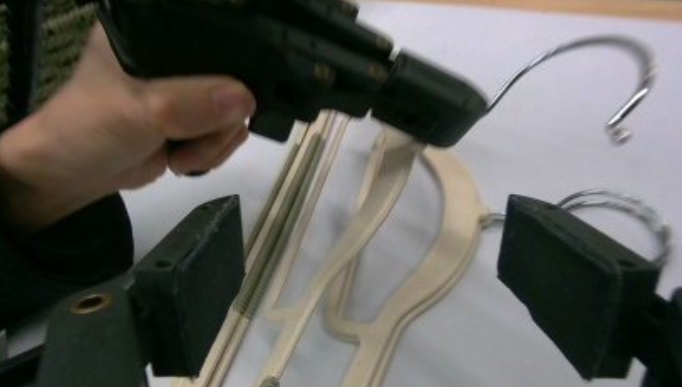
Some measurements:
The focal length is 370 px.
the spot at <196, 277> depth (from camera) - 7.1 cm
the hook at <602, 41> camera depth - 29.5 cm
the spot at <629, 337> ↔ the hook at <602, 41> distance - 31.6 cm
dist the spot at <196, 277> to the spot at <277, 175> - 20.6 cm
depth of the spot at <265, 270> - 21.1 cm
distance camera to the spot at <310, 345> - 17.5 cm
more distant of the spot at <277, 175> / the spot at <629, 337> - the spot at <277, 175>
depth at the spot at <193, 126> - 12.2 cm
